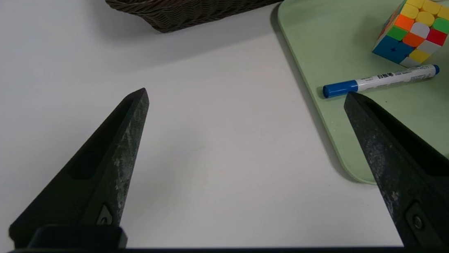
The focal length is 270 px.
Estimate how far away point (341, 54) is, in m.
0.351
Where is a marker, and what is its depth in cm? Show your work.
Location: (418, 73)
Edge pixels: (323, 92), (439, 69)
Apparent size = sqrt((439 - 323)^2 + (92 - 69)^2) = 118 px
Real size: about 14.6 cm
Distance = focal length * real size / apparent size = 270 * 14.6 / 118 = 33.4 cm
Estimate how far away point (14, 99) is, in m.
0.354
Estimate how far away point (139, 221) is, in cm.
29.1
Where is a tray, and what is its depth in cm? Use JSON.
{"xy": [332, 17], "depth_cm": 37.3}
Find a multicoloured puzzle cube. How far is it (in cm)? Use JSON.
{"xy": [418, 25], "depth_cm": 29.7}
